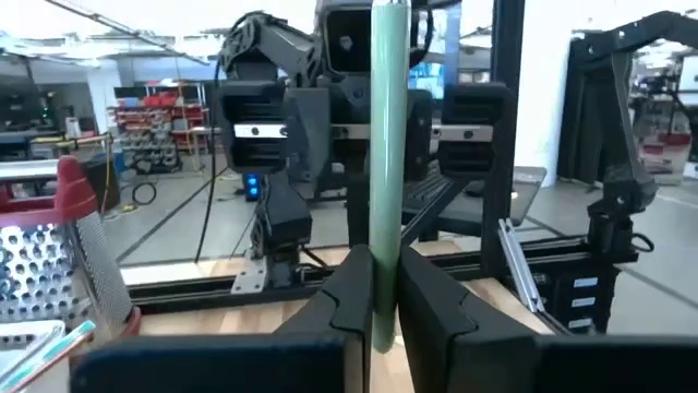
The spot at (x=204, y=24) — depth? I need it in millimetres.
4165 mm.
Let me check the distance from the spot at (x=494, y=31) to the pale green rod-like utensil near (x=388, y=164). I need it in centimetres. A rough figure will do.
52 cm.
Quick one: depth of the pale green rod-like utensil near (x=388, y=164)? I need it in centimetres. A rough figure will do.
9 cm.
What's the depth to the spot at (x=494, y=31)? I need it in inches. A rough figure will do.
20 in.
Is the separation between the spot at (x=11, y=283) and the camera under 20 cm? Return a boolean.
False
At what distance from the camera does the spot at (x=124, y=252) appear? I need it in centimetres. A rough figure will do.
277 cm.
